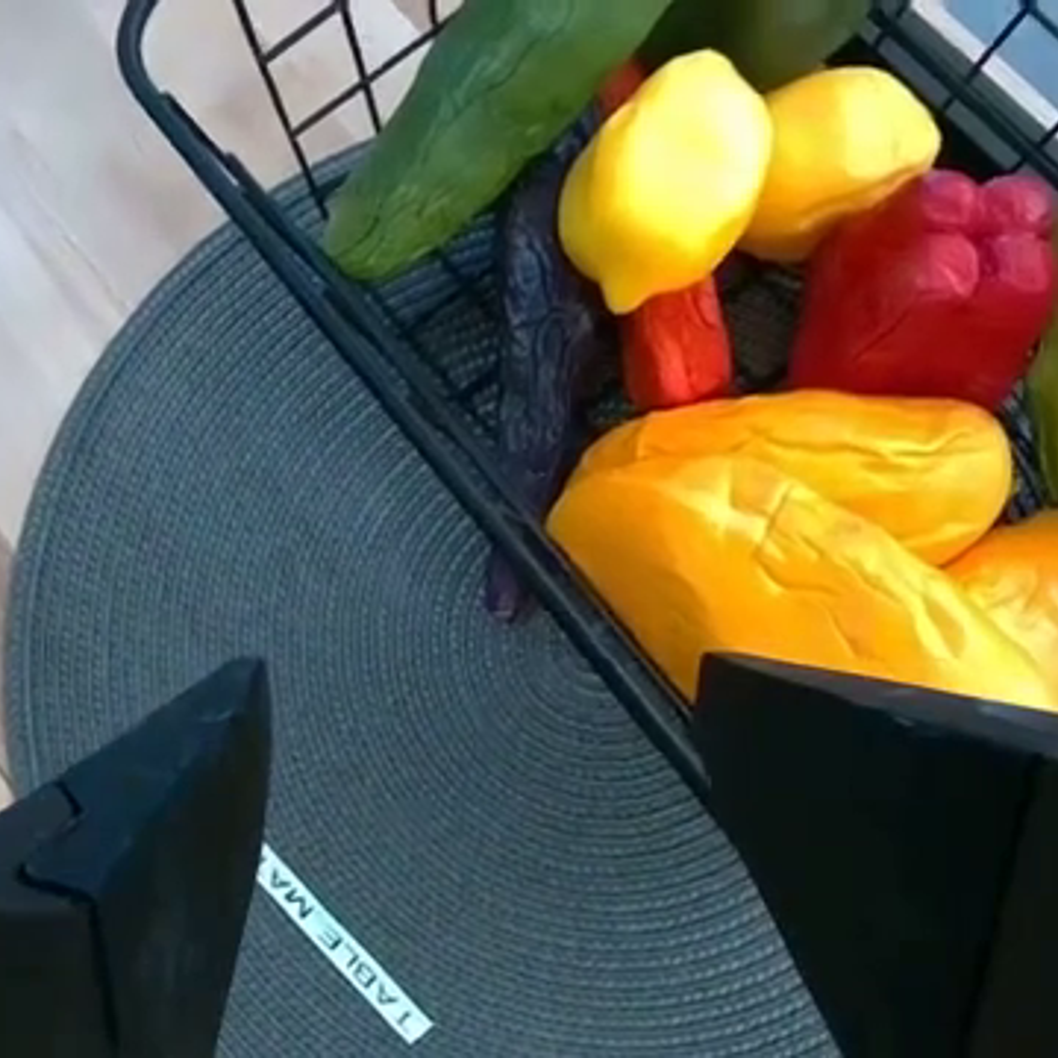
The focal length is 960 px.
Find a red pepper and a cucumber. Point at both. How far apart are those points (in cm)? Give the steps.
Red pepper: pixel (933, 274), depth ≈ 23.7 cm
Cucumber: pixel (521, 57), depth ≈ 24.9 cm
Gap across the image ≈ 11.8 cm
Depth gap = 24.9 − 23.7 = 1.2 cm
Straight-line distance = √(gap across the image² + depth gap²) = √(11.8² + 1.2²) = 11.9 cm
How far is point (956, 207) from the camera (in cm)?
23.9
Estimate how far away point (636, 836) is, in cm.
28.3
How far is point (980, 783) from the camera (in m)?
0.06
